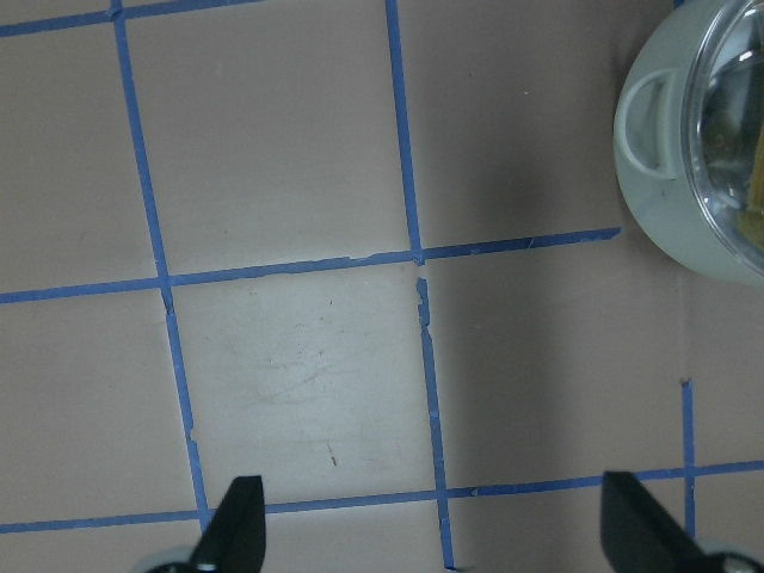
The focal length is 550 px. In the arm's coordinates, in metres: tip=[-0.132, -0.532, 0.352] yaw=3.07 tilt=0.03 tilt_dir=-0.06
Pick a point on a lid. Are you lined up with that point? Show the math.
Lid: pixel (722, 140)
Spot straight below the gripper: (411, 306)
Offset right in the image ≈ 0.251 m
Offset up in the image ≈ 0.136 m
Image right, in the arm's axes = (cos(yaw), sin(yaw)) = (cos(3.07), sin(3.07)) = (-0.997, 0.072)
Image up, in the arm's axes = (-sin(yaw), cos(yaw)) = (-0.072, -0.997)
Move = offset right × image right + offset up × image up = 0.251 × (-0.997, 0.072) + 0.136 × (-0.072, -0.997) = (-0.260, -0.118) m
Goal = tip + move = (-0.132, -0.532) + (-0.260, -0.118) = (-0.392, -0.650) m
Distance to move = √((-0.260)² + (-0.118)²) = 0.286 m
Lined up (within 0.02 m)? 0.286 ≥ 0.02, so no
